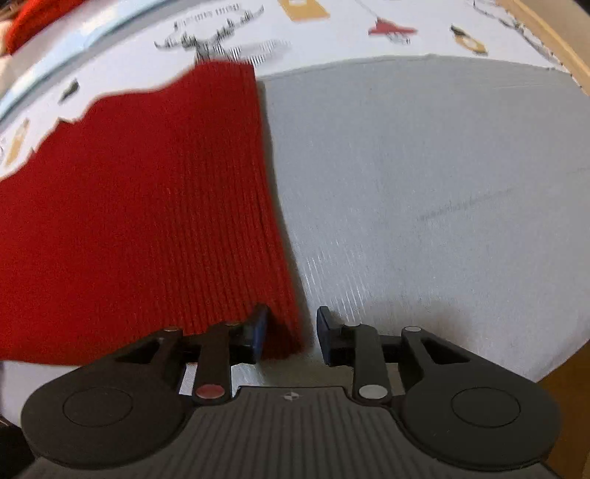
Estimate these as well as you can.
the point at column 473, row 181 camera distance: 21 cm
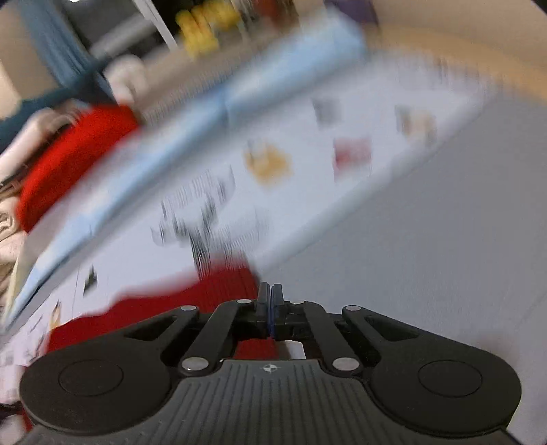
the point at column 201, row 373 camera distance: 5 cm
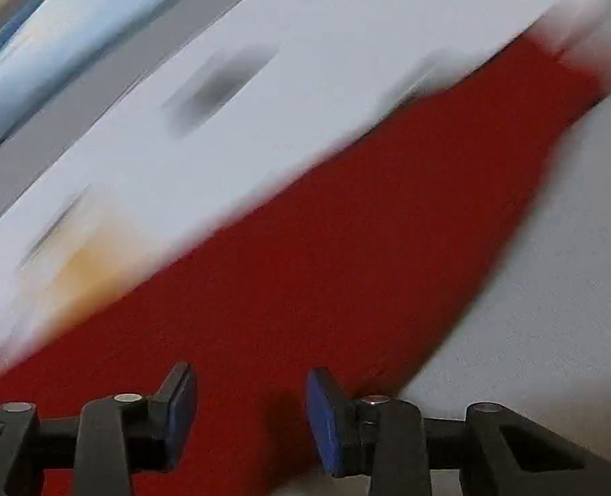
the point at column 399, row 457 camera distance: 8 cm
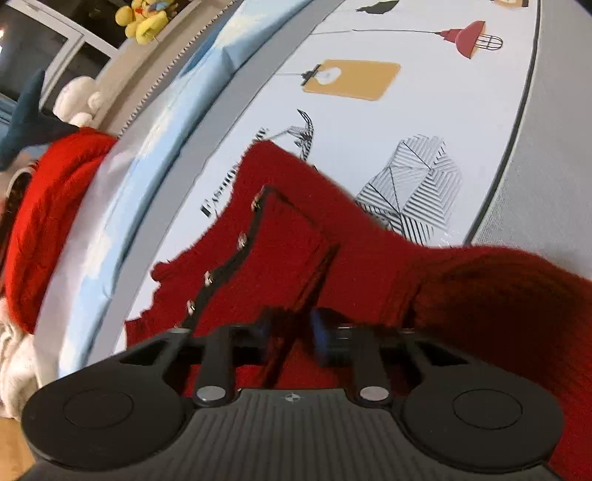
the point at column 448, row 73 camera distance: 18 cm
